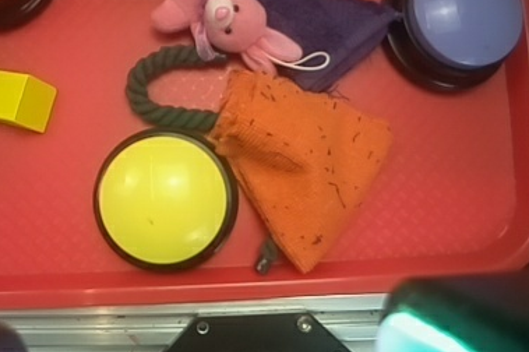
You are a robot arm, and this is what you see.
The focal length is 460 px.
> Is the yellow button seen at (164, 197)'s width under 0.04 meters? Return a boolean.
False
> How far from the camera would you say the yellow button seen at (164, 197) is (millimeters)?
254 millimeters.
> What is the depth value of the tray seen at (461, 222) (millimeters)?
295 millimeters.
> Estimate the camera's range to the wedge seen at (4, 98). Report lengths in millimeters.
270 millimeters.
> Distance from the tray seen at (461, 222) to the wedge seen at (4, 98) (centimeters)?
29.6 centimeters.
